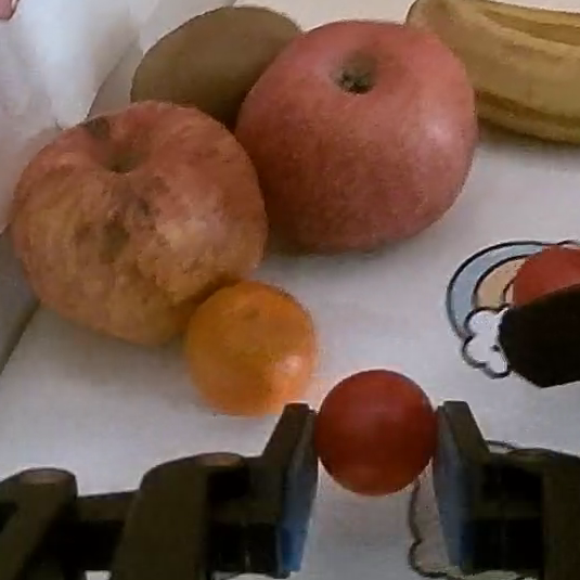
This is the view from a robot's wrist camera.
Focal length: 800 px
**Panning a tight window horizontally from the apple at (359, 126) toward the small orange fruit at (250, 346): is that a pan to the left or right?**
Left.

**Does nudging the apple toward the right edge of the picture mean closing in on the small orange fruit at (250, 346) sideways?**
No.

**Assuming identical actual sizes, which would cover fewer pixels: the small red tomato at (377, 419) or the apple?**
The apple.

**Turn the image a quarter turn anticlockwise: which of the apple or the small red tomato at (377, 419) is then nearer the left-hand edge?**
The apple.

